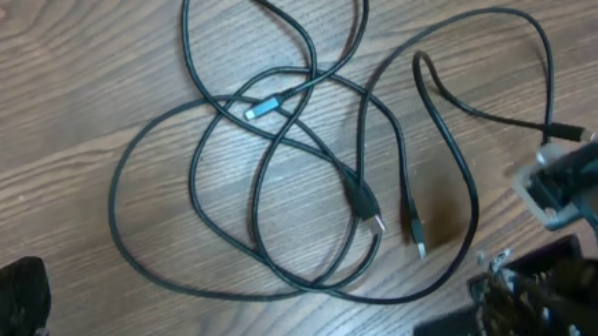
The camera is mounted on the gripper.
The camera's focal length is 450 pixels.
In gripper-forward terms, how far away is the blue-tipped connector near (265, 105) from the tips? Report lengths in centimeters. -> 25.5 centimeters.
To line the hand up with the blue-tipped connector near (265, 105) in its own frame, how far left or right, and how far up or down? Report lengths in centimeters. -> Left: 0.6 centimeters, down: 6.8 centimeters.
